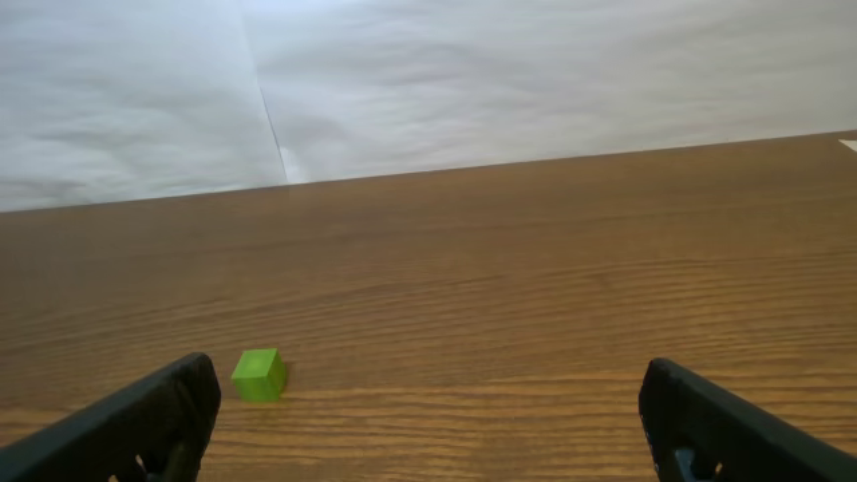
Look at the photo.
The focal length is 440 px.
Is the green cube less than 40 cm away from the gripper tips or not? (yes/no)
yes

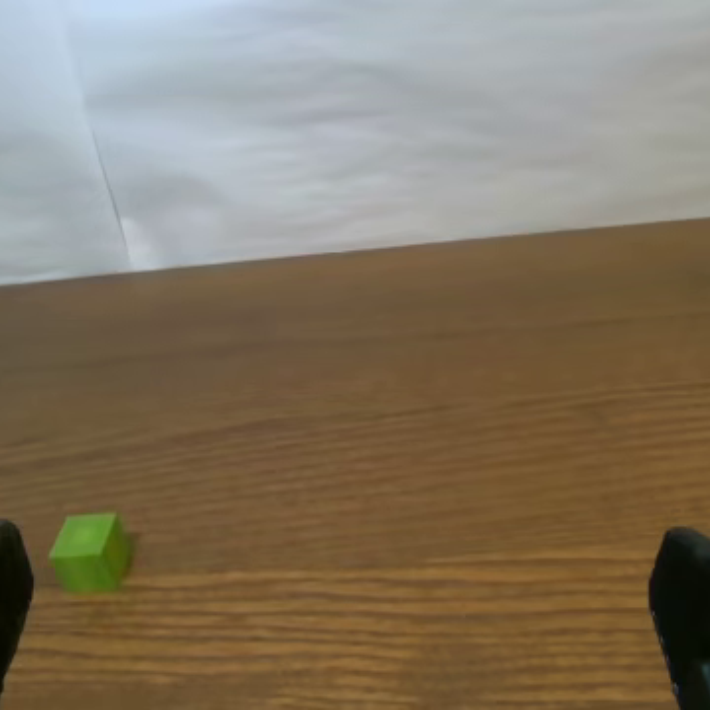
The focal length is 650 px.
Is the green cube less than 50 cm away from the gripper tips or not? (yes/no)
yes

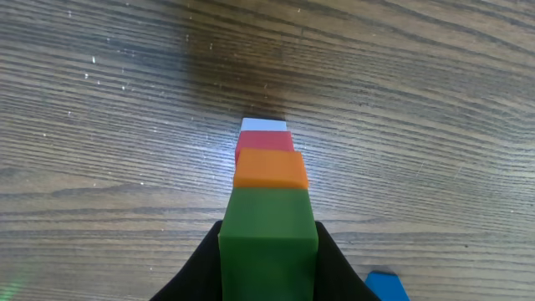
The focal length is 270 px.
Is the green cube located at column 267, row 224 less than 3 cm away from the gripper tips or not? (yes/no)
yes

